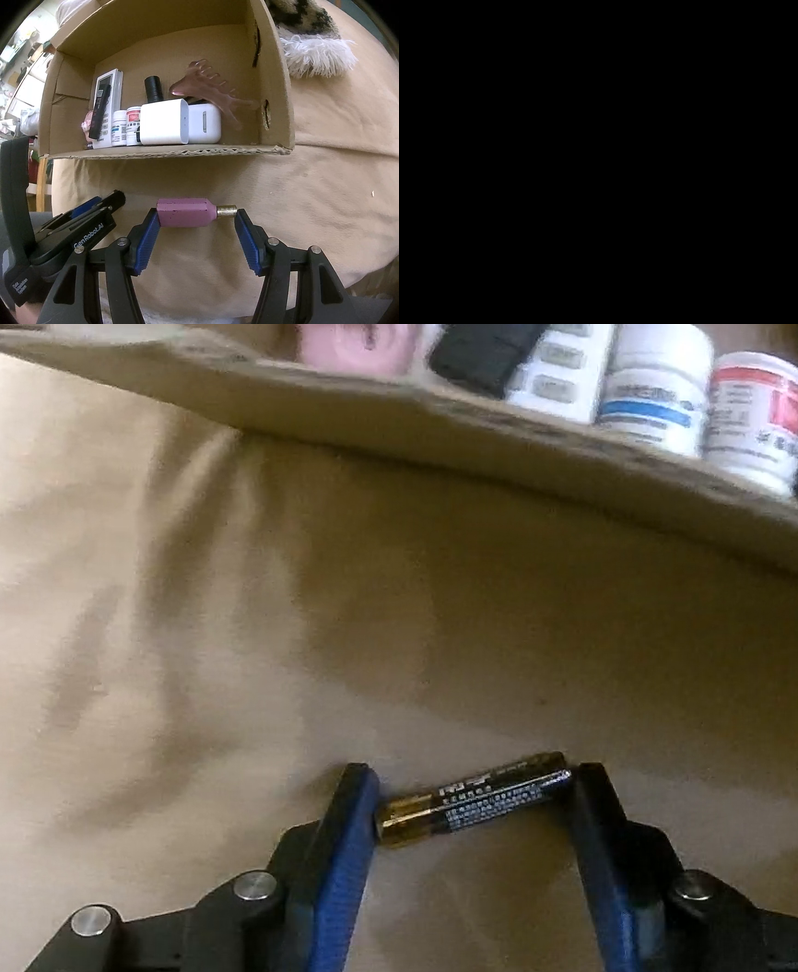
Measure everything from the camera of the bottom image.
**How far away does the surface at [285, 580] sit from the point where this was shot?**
13.0 centimeters

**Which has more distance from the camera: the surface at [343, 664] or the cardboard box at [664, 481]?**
the surface at [343, 664]

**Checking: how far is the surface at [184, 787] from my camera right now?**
12.5 centimeters

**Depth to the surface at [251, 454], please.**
13.5 centimeters

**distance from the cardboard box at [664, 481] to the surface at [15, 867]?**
17.7 centimeters

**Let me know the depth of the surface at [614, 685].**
11.9 centimeters

